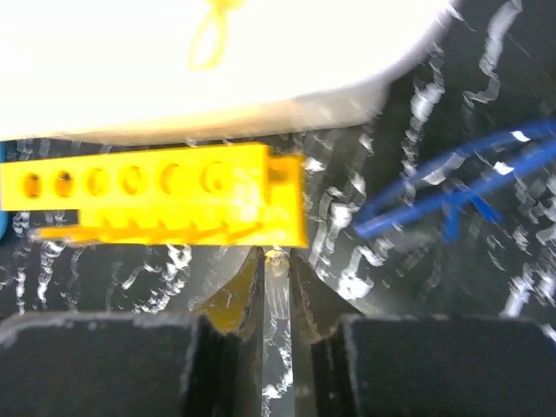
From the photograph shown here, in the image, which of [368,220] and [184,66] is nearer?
[368,220]

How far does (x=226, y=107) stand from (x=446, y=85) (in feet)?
0.673

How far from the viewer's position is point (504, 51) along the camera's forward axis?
0.251m

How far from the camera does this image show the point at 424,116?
10.59 inches

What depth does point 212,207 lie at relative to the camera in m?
0.308

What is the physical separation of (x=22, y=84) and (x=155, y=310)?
0.230 meters

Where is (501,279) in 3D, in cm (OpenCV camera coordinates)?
(16.8, 5.3, 25.6)

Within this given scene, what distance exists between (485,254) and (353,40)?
0.644ft

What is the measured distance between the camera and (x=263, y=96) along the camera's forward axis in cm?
12.5

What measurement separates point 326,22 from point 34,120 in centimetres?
22.7

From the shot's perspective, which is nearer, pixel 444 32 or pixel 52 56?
pixel 444 32

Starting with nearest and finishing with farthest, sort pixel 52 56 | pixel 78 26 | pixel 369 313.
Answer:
pixel 369 313 < pixel 52 56 < pixel 78 26

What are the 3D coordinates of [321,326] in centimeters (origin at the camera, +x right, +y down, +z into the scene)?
(0.9, 2.4, 7.0)

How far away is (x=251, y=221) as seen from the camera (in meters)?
0.299

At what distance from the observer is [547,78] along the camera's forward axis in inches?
9.59

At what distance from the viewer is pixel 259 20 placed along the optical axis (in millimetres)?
300

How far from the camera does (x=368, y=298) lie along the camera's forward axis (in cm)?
28.6

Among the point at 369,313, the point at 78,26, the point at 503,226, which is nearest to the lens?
the point at 503,226

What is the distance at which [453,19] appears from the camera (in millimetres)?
261

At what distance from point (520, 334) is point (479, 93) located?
276mm

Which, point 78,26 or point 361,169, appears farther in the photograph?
point 78,26

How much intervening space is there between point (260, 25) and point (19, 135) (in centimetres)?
21.3

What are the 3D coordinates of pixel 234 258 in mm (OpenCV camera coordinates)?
(-41, 46, 322)
